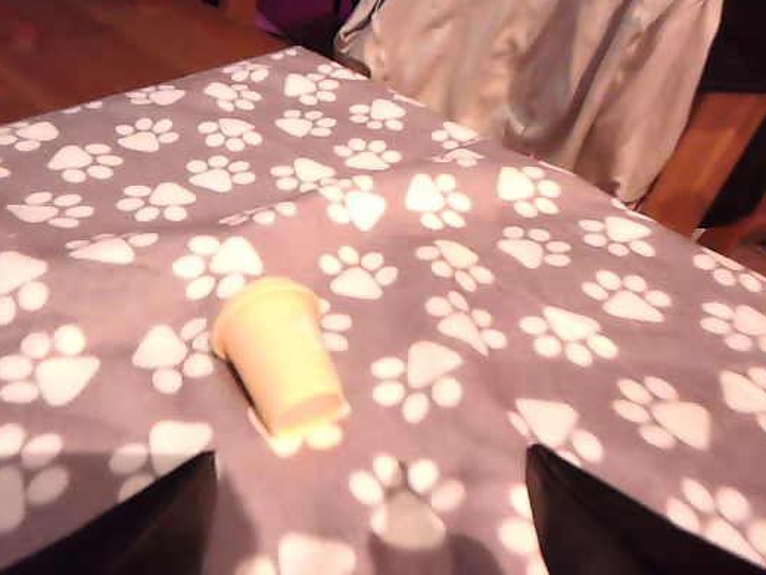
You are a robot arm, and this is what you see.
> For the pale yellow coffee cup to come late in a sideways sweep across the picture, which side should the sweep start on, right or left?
right
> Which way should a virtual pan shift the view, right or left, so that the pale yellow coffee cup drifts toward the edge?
right
